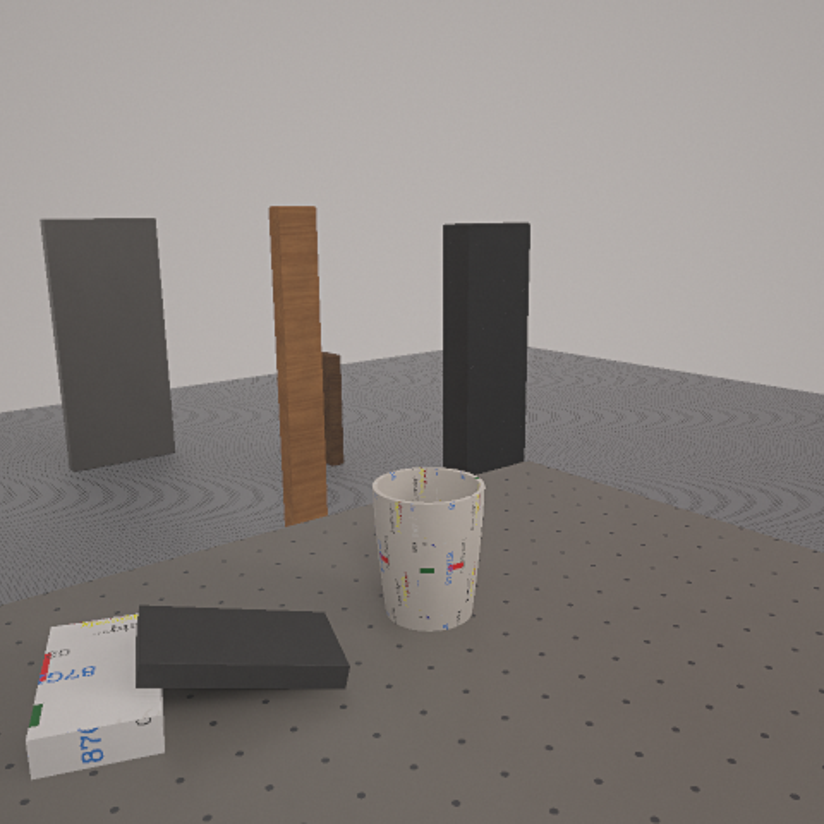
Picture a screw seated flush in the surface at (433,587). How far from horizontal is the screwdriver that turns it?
6°

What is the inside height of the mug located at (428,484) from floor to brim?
3.7 in

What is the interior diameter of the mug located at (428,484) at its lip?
3.0 in

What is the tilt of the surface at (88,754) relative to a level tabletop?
90°

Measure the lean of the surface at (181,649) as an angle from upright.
78°

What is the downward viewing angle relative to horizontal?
14°

